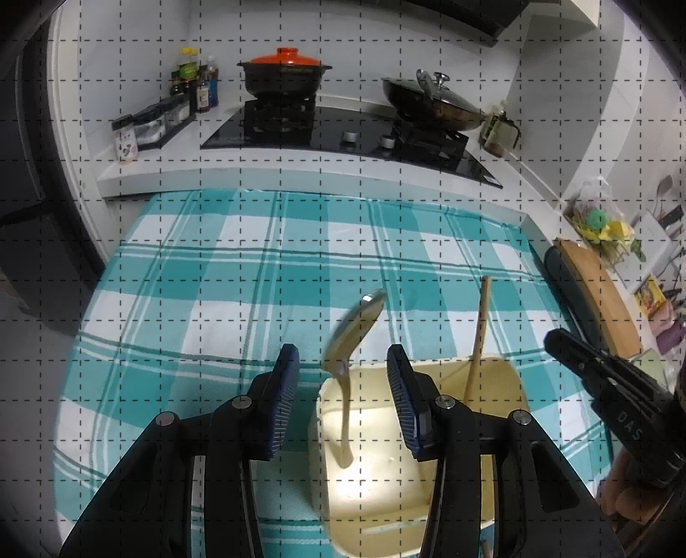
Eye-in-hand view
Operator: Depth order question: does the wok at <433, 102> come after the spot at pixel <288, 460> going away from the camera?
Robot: Yes.
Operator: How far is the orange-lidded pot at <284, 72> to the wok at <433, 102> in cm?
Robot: 35.4cm.
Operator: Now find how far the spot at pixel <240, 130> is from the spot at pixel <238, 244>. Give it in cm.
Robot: 35.7cm.
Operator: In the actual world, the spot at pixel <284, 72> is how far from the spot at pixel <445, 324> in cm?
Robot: 62.1cm.
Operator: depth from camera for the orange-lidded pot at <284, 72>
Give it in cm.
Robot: 45.9cm.
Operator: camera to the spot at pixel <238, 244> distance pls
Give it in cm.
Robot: 37.4cm.
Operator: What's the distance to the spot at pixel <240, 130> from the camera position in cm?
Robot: 52.8cm.
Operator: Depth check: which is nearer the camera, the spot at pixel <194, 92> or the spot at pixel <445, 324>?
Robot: The spot at pixel <445, 324>.
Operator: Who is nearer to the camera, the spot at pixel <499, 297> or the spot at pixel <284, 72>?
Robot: The spot at pixel <499, 297>.
